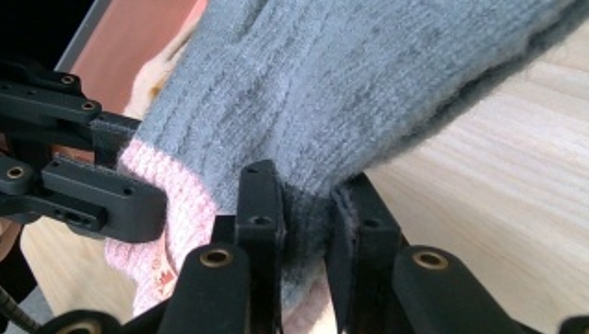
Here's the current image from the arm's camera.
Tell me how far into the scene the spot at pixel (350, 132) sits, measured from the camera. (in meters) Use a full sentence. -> The camera is separated from the spot at pixel (350, 132) by 0.089 meters.
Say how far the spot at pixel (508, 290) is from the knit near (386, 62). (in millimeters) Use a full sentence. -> The segment joining the spot at pixel (508, 290) and the knit near (386, 62) has a length of 170 millimeters.
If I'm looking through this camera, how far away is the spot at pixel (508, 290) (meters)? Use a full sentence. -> Along the camera's viewing axis, the spot at pixel (508, 290) is 0.209 meters out.
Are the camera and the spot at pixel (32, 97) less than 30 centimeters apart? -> yep
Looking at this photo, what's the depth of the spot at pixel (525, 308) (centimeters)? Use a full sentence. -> The spot at pixel (525, 308) lies at roughly 20.3 centimeters from the camera.
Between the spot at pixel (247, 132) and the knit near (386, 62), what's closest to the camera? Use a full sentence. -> In the comparison between the spot at pixel (247, 132) and the knit near (386, 62), the closer to the camera is the knit near (386, 62).
